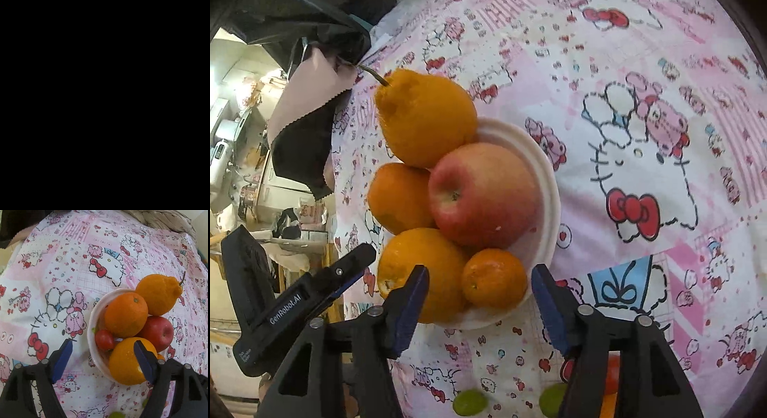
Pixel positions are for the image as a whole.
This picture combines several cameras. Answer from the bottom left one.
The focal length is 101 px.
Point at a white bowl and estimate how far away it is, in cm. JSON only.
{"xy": [93, 318], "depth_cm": 16.7}
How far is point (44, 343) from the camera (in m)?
0.140
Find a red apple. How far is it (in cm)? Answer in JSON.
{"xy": [158, 333], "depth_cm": 15.9}
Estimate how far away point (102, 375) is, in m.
0.160
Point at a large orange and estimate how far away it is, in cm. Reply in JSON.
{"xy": [125, 365], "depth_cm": 11.8}
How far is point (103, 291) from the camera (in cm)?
20.8
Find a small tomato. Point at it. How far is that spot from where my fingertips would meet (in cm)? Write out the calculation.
Where the fingertips would meet: at (102, 341), depth ≈ 13.1 cm
Small tomato: at (104, 340), depth ≈ 15.3 cm
Ahead = object depth - fingertip depth = 15.3 - 13.1 = 2.2 cm
Right of the fingertips ≈ 0.2 cm
Down from the fingertips ≈ 0.5 cm
Distance = √(ahead² + right² + down²) = √(2.2² + 0.2² + 0.5²) = 2.3 cm
